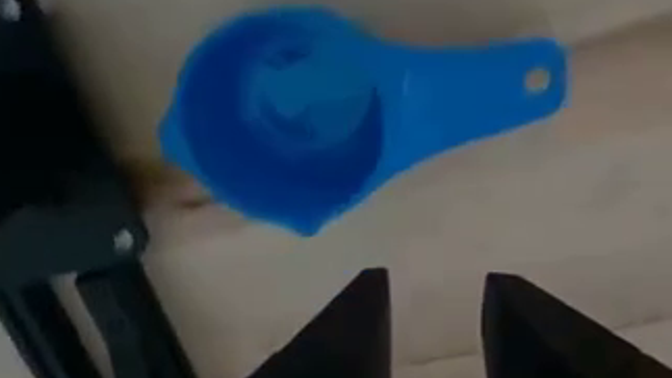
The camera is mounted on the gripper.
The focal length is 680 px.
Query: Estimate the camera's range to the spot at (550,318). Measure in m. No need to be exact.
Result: 0.08 m
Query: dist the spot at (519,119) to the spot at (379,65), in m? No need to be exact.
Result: 0.05 m
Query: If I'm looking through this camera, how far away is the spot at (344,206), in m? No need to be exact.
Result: 0.25 m
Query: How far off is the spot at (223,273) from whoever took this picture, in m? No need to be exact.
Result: 0.33 m
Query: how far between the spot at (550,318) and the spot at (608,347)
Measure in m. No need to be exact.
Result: 0.01 m
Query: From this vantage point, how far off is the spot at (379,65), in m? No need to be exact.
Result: 0.23 m
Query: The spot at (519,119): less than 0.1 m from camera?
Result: no
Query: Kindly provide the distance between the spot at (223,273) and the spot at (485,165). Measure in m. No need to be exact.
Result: 0.14 m
